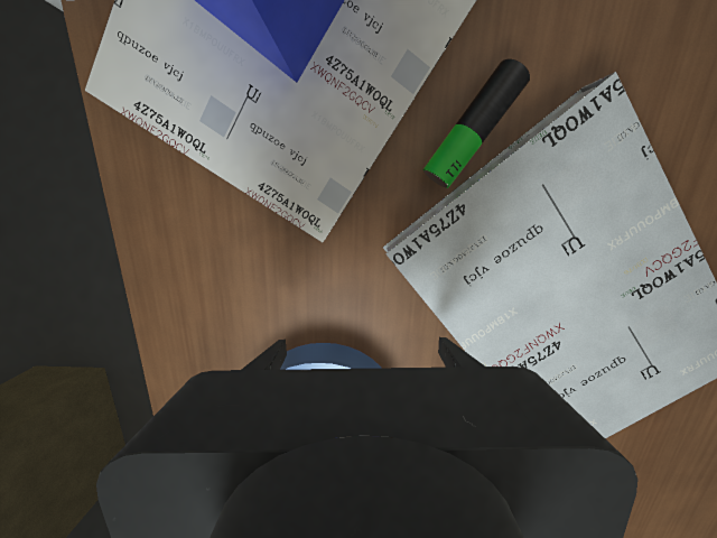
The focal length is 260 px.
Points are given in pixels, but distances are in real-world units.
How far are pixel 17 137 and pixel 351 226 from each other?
1.477 m

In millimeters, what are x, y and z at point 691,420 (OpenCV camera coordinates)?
(270, 123, 214)

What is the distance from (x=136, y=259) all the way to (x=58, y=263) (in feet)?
4.477

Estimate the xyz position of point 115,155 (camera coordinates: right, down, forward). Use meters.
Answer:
(-0.145, -0.068, 0.158)

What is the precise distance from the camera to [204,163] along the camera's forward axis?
0.479 ft

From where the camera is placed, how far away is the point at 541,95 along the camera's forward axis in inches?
5.91

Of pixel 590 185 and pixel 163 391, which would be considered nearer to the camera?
pixel 590 185

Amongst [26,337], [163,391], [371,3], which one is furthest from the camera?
[26,337]

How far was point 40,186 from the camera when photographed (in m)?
0.970

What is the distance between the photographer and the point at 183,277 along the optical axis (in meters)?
0.179

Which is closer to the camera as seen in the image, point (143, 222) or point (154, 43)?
point (154, 43)

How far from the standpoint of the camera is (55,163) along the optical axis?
948 mm

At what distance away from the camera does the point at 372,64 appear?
13.4 centimetres

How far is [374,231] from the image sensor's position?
0.560 ft

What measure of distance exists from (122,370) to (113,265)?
0.498 metres

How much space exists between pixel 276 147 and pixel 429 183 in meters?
0.092

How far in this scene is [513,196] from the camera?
145mm
